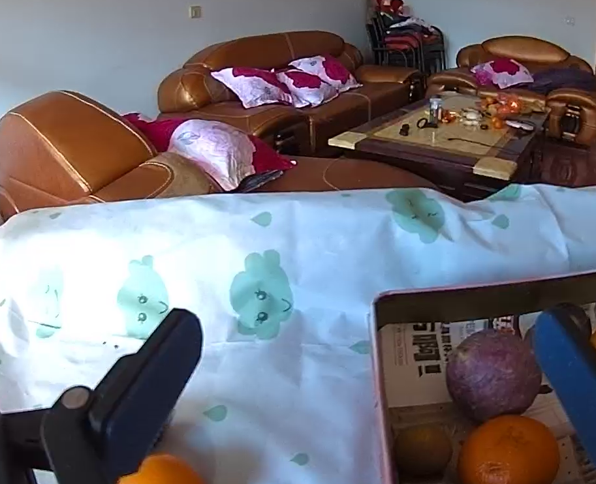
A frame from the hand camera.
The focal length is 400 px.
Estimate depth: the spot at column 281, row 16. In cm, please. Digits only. 306.3
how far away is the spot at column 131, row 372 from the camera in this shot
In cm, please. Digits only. 8.3
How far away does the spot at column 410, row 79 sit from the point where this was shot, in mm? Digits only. 3226
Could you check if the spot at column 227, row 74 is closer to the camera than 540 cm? yep
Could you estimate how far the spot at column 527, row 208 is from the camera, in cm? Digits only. 26.1
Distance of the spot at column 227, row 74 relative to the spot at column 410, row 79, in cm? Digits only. 175.5
